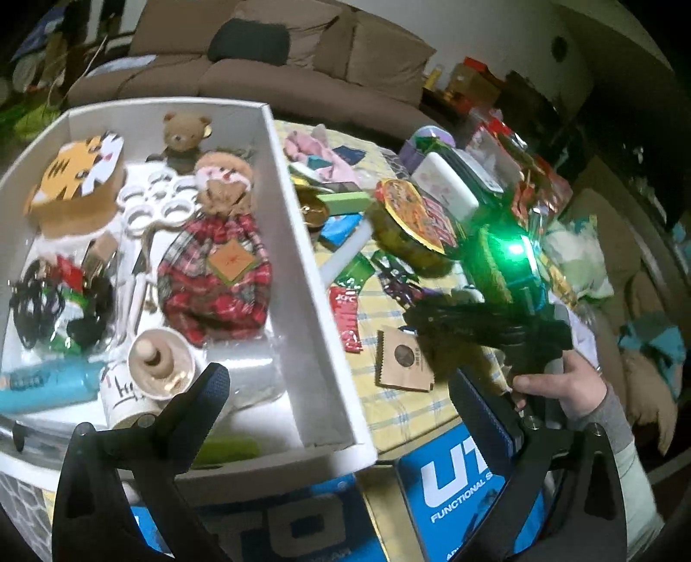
Which is the more distant of the cluttered table near (x=388, y=402) and the brown sofa near (x=276, y=74)?
A) the cluttered table B) the brown sofa
B
Is the spot at (x=122, y=348) set back farther from the camera than the spot at (x=534, y=364)?
A) Yes B) No
B
So how far away from us is the spot at (x=355, y=401) in this picture?
A) 4.7 centimetres B) 2.9 centimetres C) 7.6 centimetres D) 12.2 centimetres
D
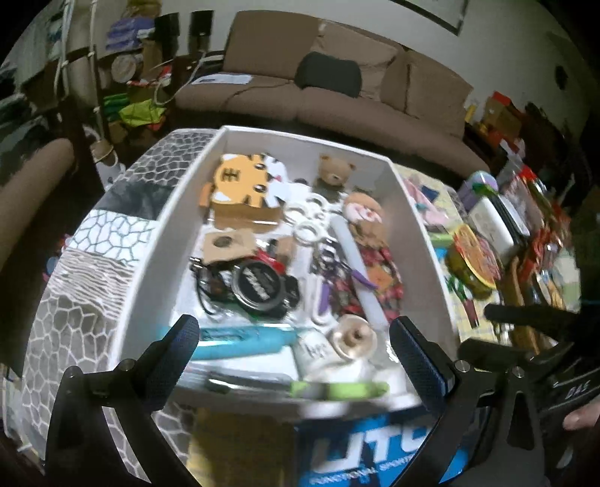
Which is the more distant of the white box near (x=150, y=270) and the brown sofa near (x=337, y=97)?
A) the brown sofa B) the white box
A
Is the teal tube near (x=240, y=337) set back farther from the camera than the snowman doll near (x=368, y=225)?
A) No B) Yes
A
So how far away from us is the dark round cream tin near (x=259, y=289) in this picture?
A) 12.9 centimetres B) 24.1 centimetres C) 6.9 centimetres
B
